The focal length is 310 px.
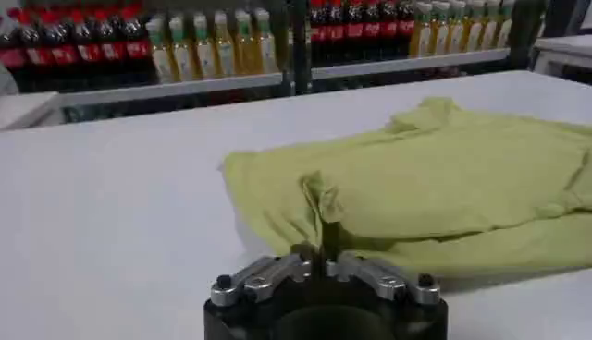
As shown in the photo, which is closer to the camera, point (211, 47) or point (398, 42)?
point (211, 47)

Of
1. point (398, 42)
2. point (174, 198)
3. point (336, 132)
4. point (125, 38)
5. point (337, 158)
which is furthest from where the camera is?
point (398, 42)

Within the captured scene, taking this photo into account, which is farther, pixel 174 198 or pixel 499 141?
pixel 499 141

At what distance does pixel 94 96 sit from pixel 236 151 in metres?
0.850

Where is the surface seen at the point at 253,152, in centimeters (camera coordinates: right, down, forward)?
(-6.0, -3.0, 42.9)

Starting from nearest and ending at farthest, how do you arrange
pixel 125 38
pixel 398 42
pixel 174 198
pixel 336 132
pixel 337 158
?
pixel 174 198, pixel 337 158, pixel 336 132, pixel 125 38, pixel 398 42

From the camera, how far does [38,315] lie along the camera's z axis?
23.0 centimetres

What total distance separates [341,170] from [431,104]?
27.7 centimetres

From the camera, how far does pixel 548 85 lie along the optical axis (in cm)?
66.9

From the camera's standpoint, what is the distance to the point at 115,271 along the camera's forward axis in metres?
0.264

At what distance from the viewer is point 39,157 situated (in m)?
0.456

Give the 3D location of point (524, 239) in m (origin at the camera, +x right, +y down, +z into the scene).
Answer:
(0.200, 0.058, 0.265)

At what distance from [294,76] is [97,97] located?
662 mm

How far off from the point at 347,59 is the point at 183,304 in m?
1.125

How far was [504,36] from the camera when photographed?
1.265 m

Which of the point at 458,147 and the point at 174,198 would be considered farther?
the point at 458,147

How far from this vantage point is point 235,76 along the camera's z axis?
3.606ft

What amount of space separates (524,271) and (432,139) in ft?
0.768

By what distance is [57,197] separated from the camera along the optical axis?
364 millimetres

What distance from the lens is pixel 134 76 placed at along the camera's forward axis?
40.86 inches

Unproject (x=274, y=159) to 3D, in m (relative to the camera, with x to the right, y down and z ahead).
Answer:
(-0.030, -0.020, 0.412)

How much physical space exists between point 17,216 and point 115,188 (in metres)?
0.098

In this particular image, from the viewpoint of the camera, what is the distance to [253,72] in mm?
1114
